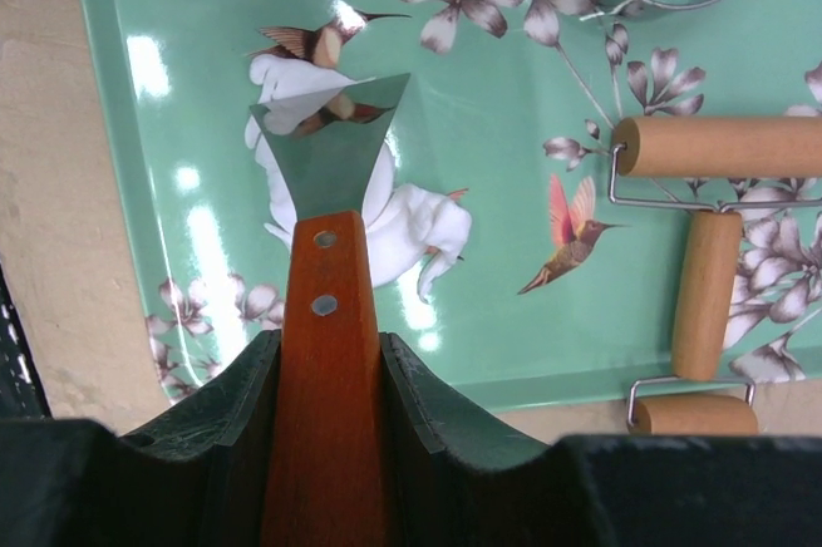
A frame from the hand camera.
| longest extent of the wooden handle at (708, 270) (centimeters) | 9.1 |
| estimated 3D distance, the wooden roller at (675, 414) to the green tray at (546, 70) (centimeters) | 19.9 |
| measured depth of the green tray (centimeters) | 28.3 |
